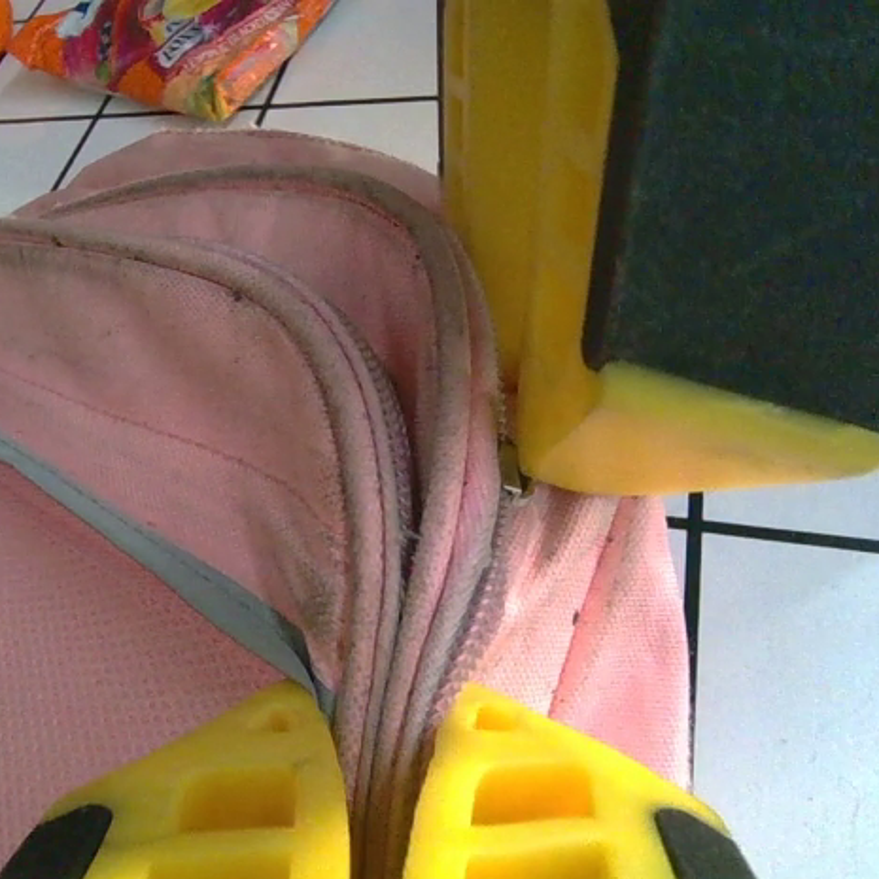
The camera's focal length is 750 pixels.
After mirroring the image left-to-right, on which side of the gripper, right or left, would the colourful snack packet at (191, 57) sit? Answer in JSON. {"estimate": "right"}
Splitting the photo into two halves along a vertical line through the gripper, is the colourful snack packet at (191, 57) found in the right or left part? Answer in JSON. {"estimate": "left"}
